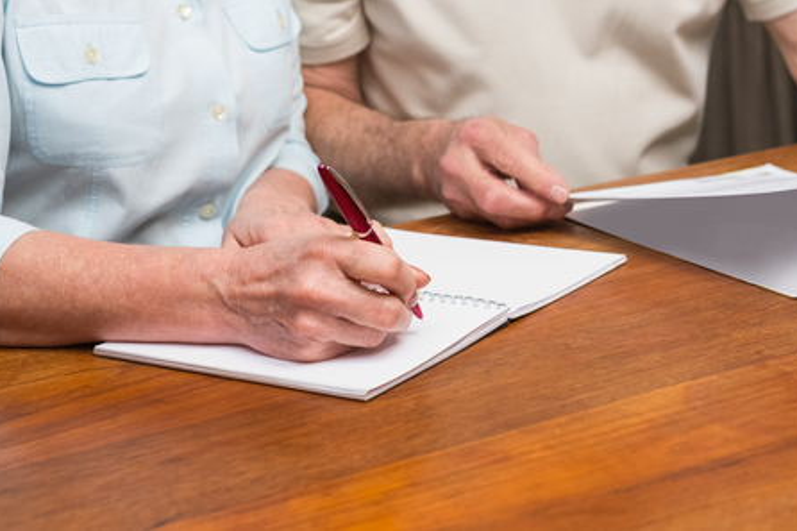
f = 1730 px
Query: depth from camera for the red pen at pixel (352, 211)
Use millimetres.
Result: 1150mm.
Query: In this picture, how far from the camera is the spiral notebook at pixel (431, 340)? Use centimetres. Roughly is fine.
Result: 110cm.
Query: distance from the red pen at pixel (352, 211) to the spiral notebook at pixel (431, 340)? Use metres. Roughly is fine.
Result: 0.11m.
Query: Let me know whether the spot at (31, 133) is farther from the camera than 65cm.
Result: Yep.
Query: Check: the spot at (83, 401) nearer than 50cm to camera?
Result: Nope.
